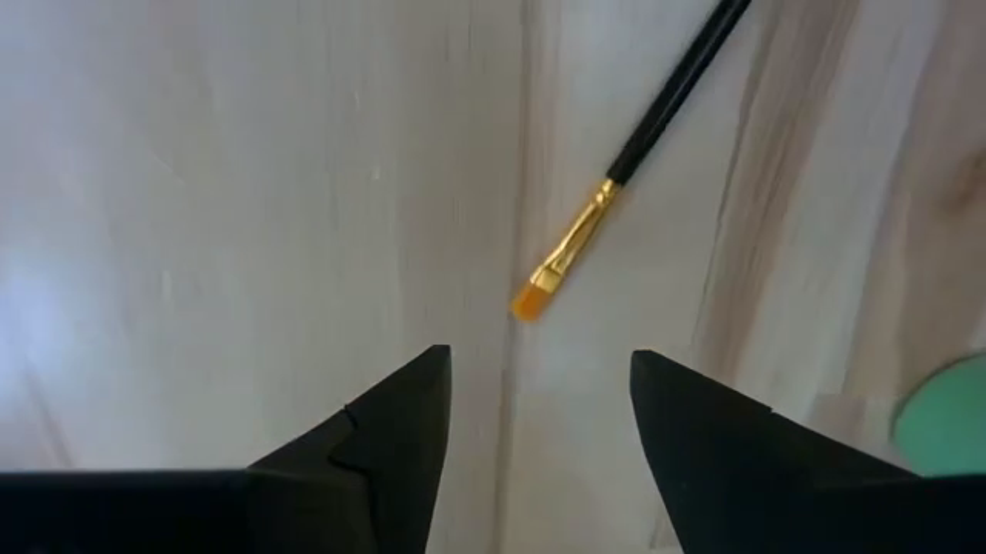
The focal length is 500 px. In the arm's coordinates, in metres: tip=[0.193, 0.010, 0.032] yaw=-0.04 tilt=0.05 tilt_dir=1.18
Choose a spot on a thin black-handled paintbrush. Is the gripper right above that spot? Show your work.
Thin black-handled paintbrush: at (546, 279)
Spot straight below the gripper: (530, 307)
Offset right in the image ~ 0.004 m
Offset up in the image ~ 0.009 m
Image right, in the arm's axes = (cos(yaw), sin(yaw)) = (cos(-0.04), sin(-0.04)) = (0.999, -0.040)
Image up, in the arm's axes = (-sin(yaw), cos(yaw)) = (0.040, 0.999)
Move = offset right * image right + offset up * image up = 0.004 * (0.999, -0.040) + 0.009 * (0.040, 0.999) = (0.004, 0.009) m
Goal = tip + move = (0.193, 0.010) + (0.004, 0.009) = (0.197, 0.019) m
Distance to move = sqrt(0.004**2 + 0.009**2) = 0.010 m
Lined up (within 0.02 m)? 0.010 < 0.02, so yes
